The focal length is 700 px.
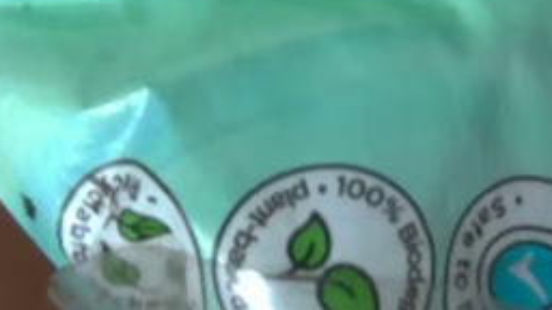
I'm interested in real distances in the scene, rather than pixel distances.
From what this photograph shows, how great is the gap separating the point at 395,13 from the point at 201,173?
2.6 cm

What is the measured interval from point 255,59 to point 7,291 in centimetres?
32.7

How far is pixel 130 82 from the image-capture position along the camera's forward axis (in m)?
0.07

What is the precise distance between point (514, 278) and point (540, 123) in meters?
0.01

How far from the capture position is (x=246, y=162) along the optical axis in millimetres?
67

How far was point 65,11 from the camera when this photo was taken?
0.262 ft

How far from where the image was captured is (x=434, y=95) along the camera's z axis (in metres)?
0.07

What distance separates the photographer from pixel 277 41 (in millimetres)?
72

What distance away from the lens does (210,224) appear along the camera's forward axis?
68mm

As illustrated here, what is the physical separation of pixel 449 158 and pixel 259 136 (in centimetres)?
1.8

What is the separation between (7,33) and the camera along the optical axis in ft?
0.26

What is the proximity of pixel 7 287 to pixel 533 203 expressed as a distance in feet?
1.12

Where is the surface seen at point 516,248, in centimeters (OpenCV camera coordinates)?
(2.3, 0.9, 6.4)

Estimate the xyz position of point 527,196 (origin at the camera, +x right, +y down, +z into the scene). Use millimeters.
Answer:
(24, 4, 64)

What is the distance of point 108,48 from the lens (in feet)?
0.25

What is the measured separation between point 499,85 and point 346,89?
15 mm

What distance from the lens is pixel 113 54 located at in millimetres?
75

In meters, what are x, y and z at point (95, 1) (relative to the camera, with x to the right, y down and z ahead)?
(-0.020, -0.017, 0.080)
